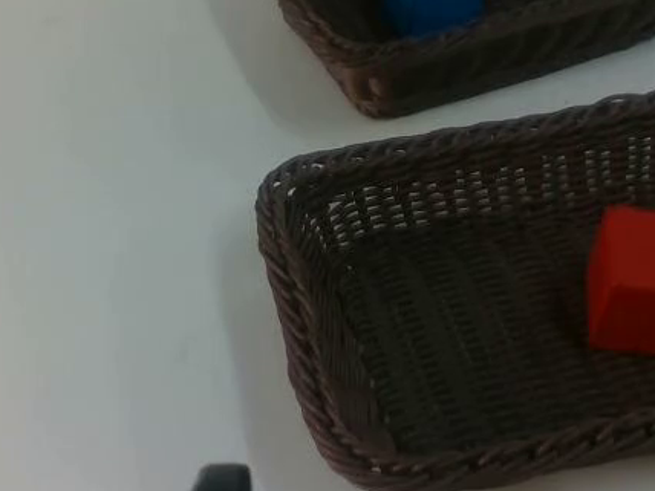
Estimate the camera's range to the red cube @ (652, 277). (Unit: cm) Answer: roughly 42.6 cm
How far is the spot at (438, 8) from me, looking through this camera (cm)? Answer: roughly 60.0 cm
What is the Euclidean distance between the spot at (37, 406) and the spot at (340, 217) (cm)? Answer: roughly 18.0 cm
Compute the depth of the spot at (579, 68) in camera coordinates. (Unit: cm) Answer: roughly 62.1 cm
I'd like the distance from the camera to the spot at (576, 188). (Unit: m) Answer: roughly 0.512 m
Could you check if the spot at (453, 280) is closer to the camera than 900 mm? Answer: yes
